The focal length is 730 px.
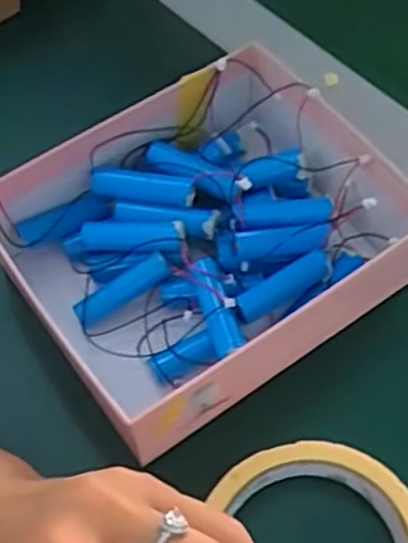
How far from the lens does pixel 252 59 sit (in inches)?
15.07

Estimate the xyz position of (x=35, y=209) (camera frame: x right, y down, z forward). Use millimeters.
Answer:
(-83, -30, 361)

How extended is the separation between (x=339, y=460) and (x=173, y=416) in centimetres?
7.2

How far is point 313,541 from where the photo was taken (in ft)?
1.036

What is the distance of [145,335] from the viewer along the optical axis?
1.165ft

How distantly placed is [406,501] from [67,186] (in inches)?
8.36

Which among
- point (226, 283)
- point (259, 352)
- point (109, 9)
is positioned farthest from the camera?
point (109, 9)

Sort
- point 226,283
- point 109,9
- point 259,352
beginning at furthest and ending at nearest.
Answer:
1. point 109,9
2. point 226,283
3. point 259,352

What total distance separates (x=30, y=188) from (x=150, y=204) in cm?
5.8

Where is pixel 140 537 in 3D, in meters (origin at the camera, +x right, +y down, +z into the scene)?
(-0.019, 0.079, 0.213)

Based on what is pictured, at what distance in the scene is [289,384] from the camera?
0.342 metres

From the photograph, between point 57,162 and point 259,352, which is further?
point 57,162

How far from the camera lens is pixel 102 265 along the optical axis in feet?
1.182

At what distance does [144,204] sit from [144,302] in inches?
1.94

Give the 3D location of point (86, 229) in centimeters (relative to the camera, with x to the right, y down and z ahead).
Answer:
(-5.9, -2.1, 36.6)

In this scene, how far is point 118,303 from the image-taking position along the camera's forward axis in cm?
35.0

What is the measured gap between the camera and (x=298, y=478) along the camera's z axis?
0.316 m

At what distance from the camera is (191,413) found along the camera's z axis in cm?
30.4

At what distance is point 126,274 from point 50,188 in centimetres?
5.6

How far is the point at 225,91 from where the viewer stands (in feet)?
1.286

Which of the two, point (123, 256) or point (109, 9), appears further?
point (109, 9)

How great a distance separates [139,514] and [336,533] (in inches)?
5.08

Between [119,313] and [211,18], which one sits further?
[211,18]
